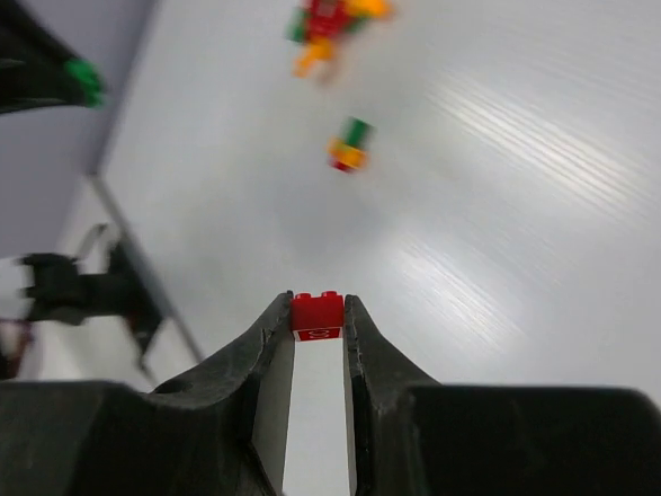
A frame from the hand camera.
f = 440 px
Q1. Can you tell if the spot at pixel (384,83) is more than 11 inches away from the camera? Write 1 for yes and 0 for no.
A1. 1

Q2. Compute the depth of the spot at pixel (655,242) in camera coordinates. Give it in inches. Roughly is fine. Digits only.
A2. 10

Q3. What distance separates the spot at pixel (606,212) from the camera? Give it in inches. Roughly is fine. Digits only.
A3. 11

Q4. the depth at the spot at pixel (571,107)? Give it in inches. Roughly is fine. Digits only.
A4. 11

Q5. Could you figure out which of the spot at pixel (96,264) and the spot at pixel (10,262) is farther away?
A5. spot at pixel (96,264)

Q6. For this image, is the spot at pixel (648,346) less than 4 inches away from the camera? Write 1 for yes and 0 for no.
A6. 0

